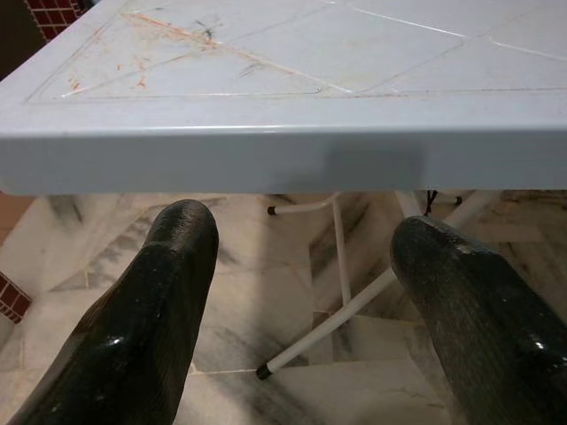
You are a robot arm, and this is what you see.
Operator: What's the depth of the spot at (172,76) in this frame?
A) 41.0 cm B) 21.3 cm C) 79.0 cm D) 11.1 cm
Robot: B
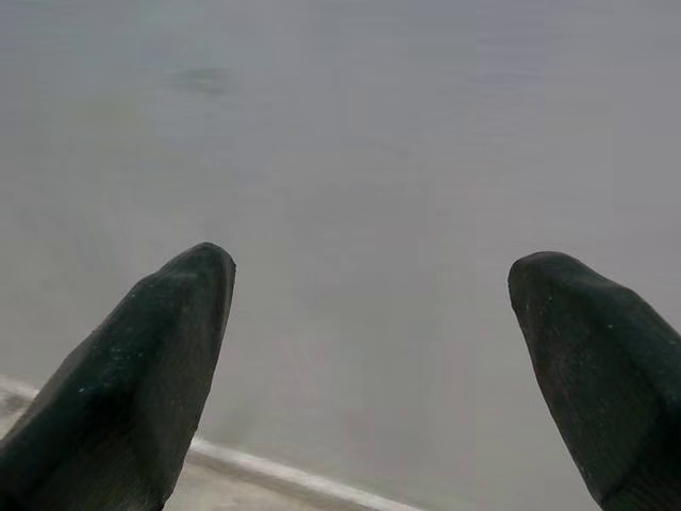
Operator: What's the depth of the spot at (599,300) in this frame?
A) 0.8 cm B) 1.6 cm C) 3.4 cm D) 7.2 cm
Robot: D
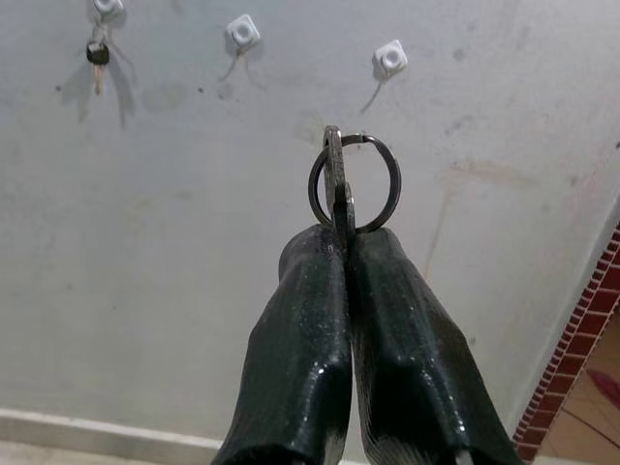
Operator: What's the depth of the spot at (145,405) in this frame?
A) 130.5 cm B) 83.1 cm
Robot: B
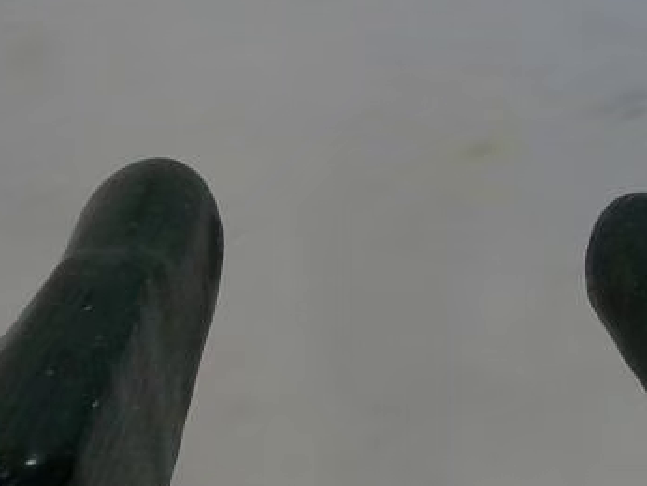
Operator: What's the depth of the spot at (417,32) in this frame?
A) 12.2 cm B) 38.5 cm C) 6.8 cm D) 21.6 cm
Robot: B
